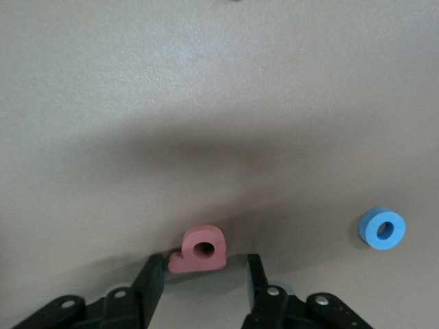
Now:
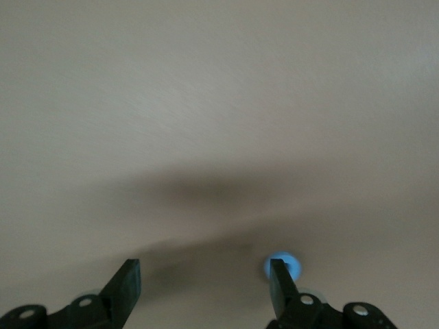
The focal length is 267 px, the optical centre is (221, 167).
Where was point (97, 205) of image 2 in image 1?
[138, 164]
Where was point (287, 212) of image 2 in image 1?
[389, 155]
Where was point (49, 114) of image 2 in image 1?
[55, 37]
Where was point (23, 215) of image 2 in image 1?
[44, 185]
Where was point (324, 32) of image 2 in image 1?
out of view
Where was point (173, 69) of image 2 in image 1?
out of view
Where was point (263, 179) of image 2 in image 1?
[358, 111]
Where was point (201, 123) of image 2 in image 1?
[271, 34]
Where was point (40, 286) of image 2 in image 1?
[80, 271]
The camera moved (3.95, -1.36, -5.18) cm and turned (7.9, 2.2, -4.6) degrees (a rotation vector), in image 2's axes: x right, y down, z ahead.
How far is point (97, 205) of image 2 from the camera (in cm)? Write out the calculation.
Same point in image 1: (138, 164)
Lens distortion: small
Corrected for the turn = (138, 164) rotated by (-7.9, -2.2, 4.6) degrees = (125, 194)
Parallax in x = 125 - 97 = 28 px
Pixels from centre = 125 - 221 = -96 px
Depth = (focal length * move right - pixels from centre * move ahead) / parallax = (267 * 3.95 - (-96) * (-5.18)) / 28 = (1054.65 - 497.28) / 28 = 557.37 / 28 = 19.9 cm
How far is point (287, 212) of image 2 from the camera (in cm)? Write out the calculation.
Same point in image 1: (389, 155)
Lens distortion: small
Corrected for the turn = (389, 155) rotated by (-7.9, -2.2, 4.6) degrees = (375, 205)
Parallax in x = 375 - 287 = 88 px
Pixels from centre = 375 - 221 = 154 px
Depth = (focal length * move right - pixels from centre * move ahead) / parallax = (267 * 3.95 - 154 * (-5.18)) / 88 = (1054.65 - (-797.72)) / 88 = 1852.37 / 88 = 21.0 cm
